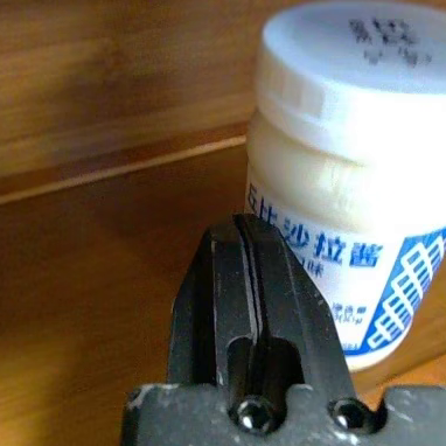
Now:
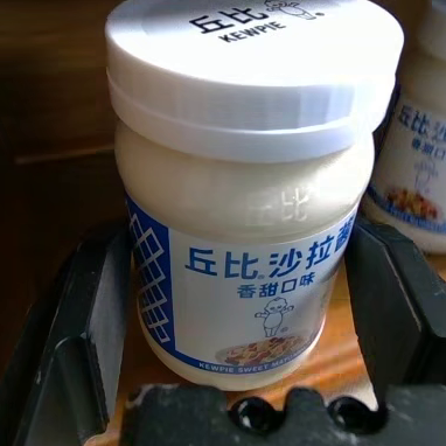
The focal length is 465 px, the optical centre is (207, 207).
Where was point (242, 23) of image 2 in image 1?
moved
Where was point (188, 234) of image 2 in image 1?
moved
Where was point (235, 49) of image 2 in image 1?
moved
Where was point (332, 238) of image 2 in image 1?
moved
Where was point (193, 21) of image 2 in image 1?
moved
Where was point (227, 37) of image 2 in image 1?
moved
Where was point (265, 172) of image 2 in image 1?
moved
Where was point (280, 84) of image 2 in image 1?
moved
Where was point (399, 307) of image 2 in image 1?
on the gripper
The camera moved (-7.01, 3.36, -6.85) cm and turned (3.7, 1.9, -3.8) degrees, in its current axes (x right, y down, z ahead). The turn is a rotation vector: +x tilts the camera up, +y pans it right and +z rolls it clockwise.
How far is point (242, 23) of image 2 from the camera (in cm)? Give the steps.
In image 1: it moved, so can't triangulate
Depth by eye ≈ 8.1 cm
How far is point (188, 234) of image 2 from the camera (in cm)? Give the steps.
In image 1: it moved, so can't triangulate
Depth by eye ≈ 8.2 cm
